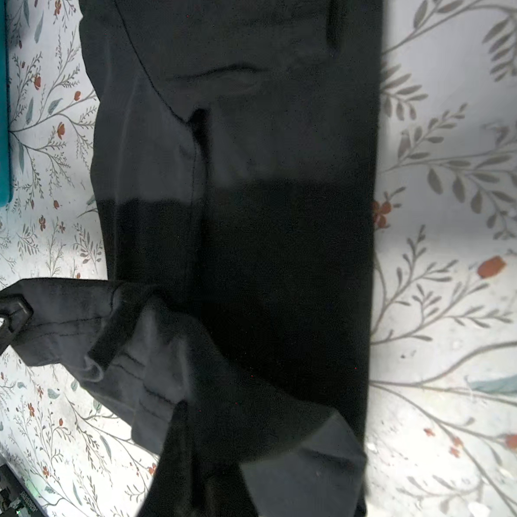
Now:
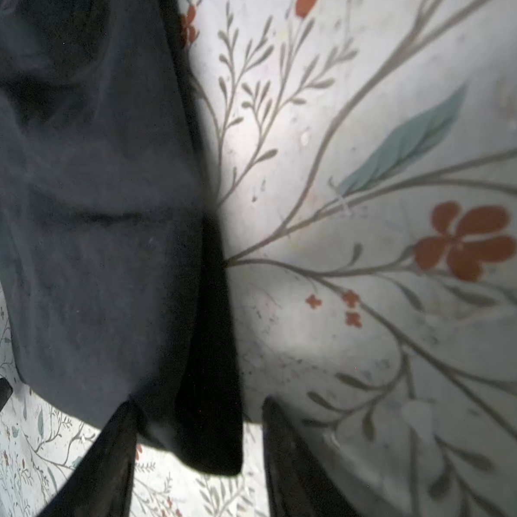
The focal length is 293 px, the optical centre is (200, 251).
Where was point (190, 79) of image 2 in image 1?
[371, 252]
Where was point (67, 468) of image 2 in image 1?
[130, 444]
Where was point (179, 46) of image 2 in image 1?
[368, 224]
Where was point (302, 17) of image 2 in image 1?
[482, 276]
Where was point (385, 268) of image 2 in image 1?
[487, 438]
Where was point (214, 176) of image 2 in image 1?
[372, 325]
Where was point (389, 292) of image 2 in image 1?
[484, 450]
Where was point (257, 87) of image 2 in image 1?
[430, 293]
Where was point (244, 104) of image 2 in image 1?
[415, 297]
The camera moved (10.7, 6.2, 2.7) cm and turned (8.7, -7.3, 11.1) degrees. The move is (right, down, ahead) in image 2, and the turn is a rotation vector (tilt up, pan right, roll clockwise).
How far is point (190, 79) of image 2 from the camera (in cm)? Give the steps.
Same point in image 1: (371, 252)
Lens distortion: small, but non-square pixels can throw off triangulation
Depth by eye ≈ 10.6 cm
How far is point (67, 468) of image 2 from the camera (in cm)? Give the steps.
Same point in image 1: (130, 444)
Lens distortion: small, but non-square pixels can throw off triangulation
Depth by eye ≈ 22.3 cm
